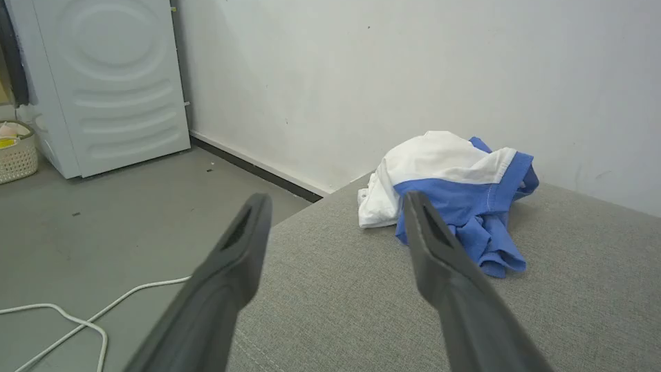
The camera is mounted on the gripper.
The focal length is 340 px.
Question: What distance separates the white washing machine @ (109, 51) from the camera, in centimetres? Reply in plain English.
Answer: The white washing machine @ (109, 51) lies at roughly 116.2 cm from the camera.

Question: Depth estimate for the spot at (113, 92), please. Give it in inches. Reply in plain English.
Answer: The camera is separated from the spot at (113, 92) by 48.3 in.

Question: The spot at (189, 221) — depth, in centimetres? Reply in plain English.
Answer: The depth of the spot at (189, 221) is 110.9 cm.

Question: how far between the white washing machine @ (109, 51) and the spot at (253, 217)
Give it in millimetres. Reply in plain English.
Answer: The distance from the white washing machine @ (109, 51) to the spot at (253, 217) is 1388 mm.

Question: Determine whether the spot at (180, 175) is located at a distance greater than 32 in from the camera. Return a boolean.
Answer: true

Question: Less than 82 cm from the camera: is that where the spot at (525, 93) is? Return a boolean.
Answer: true

